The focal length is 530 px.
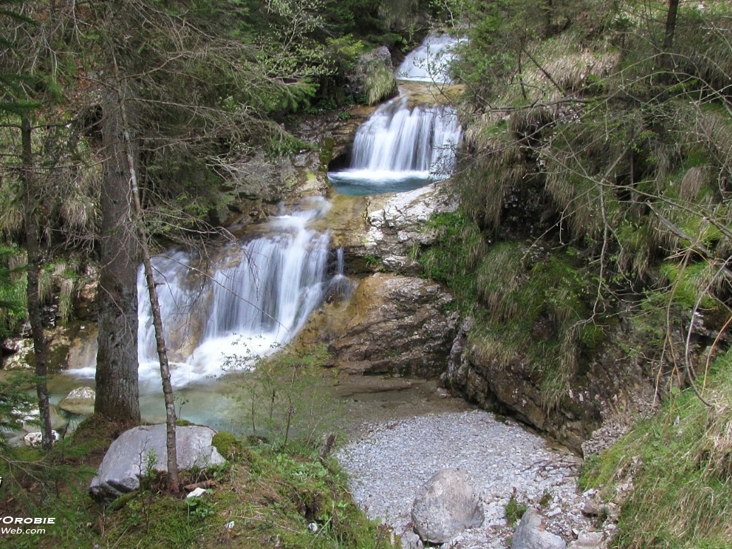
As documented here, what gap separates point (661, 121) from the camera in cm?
573

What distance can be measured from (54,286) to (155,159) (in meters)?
5.45

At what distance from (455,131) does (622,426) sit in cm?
801

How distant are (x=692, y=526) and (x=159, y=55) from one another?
195 inches

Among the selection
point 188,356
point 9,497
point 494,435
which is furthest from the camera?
point 188,356

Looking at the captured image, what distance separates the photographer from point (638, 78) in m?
5.34

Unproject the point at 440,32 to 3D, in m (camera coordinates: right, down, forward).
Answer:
(1.98, -6.44, 14.17)

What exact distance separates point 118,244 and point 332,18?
10987mm

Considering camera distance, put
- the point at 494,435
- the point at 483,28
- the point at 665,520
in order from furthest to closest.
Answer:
the point at 483,28
the point at 494,435
the point at 665,520

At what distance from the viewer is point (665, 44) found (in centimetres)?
570

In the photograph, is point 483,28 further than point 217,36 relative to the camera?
Yes

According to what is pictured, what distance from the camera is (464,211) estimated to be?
8456 mm

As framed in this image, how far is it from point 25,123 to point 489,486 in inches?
196

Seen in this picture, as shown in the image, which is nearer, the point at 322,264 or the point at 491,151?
the point at 491,151

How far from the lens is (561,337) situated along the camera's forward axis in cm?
623

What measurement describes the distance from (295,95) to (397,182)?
670cm

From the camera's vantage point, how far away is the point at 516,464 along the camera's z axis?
5.42 metres

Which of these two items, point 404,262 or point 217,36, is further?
point 404,262

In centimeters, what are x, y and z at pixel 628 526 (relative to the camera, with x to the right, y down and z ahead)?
(174, 167, 362)

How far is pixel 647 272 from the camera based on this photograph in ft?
18.1

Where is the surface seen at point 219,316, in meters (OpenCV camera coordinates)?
(-2.56, 0.73, 9.04)

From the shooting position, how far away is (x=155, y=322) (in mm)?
3400

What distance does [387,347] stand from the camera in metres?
8.37
